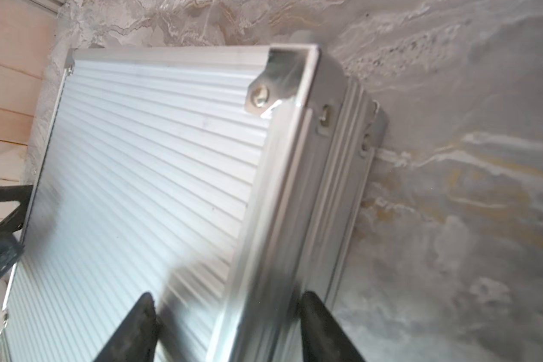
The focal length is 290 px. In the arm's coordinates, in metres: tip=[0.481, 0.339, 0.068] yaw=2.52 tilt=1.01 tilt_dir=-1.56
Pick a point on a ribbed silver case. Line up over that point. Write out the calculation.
Ribbed silver case: pixel (210, 151)
Where the gripper would land: (231, 309)
Offset right in the image ~ 0.005 m, after correcting for the viewing angle (in raw pixels, the point is left of the landing spot)
Offset up in the image ~ 0.046 m
Image right, in the arm's axes = (cos(yaw), sin(yaw)) = (cos(2.52), sin(2.52)) = (-0.813, 0.582)
Image up, in the arm's axes = (-sin(yaw), cos(yaw)) = (-0.582, -0.813)
Move = offset right * image right + offset up * image up = 0.005 * (-0.813, 0.582) + 0.046 * (-0.582, -0.813) = (-0.031, -0.034) m
New position = tip + move = (0.481, 0.339) + (-0.031, -0.034) = (0.450, 0.305) m
Length of the move = sqrt((-0.031)**2 + (-0.034)**2) = 0.046 m
Lined up to begin with (within 0.02 m)? 0.046 >= 0.02, so no
